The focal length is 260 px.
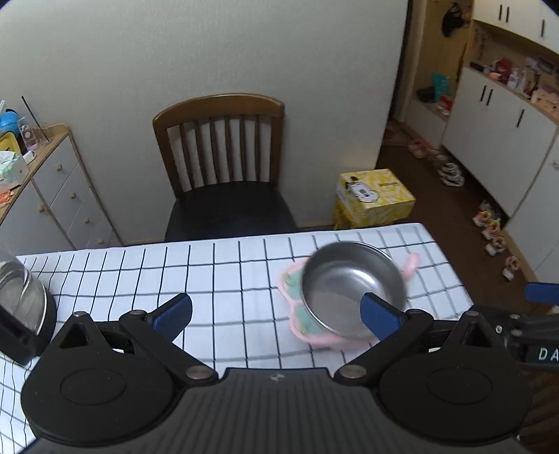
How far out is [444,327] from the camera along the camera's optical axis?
0.262 feet

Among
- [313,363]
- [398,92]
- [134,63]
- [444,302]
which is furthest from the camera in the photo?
[398,92]

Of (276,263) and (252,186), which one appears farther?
(252,186)

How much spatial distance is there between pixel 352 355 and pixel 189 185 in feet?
3.005

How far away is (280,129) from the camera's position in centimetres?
88.7

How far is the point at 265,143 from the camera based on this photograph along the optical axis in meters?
0.963

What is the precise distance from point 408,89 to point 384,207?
6.967ft

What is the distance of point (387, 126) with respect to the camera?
251.5 centimetres

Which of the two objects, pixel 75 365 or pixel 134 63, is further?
pixel 134 63

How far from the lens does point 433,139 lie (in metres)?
2.117

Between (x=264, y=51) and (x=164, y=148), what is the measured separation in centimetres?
48.6

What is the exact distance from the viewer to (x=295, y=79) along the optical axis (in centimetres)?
81.2

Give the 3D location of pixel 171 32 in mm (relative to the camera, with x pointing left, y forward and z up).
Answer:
(340, 607, 645)

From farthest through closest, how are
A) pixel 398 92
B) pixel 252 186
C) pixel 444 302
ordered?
pixel 398 92, pixel 252 186, pixel 444 302

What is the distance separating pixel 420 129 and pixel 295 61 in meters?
2.153

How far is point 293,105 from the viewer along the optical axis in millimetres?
888

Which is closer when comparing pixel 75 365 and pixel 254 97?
pixel 75 365

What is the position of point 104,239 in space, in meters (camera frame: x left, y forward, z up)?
(0.816, 1.046, -0.034)

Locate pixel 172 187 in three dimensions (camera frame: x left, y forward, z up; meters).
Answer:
(0.412, 0.968, 0.181)

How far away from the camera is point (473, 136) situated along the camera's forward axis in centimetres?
157.5

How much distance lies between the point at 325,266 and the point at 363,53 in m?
0.859

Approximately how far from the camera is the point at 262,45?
701mm

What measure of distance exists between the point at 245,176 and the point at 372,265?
819 millimetres
